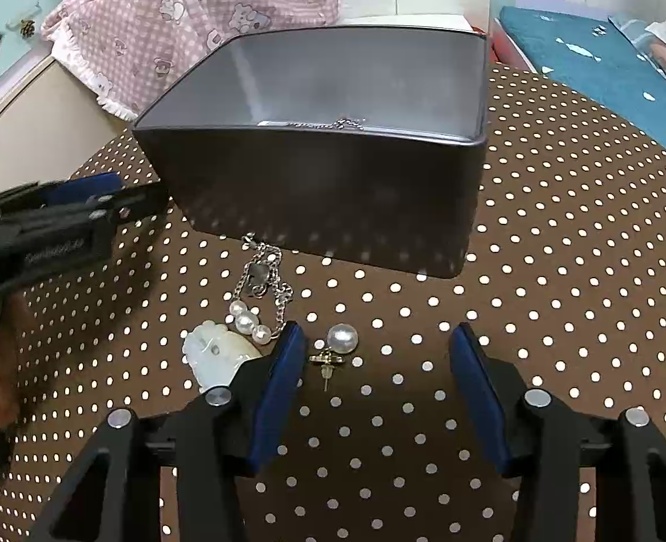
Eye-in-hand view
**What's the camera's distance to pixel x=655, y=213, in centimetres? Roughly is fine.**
Roughly 13 cm

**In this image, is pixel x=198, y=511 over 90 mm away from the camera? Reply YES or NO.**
NO

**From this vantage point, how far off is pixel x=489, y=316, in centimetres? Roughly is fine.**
Roughly 13 cm

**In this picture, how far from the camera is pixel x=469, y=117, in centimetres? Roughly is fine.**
Roughly 16 cm

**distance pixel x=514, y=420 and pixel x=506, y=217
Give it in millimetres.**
Roughly 112 mm

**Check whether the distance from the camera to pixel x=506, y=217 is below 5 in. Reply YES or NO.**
NO

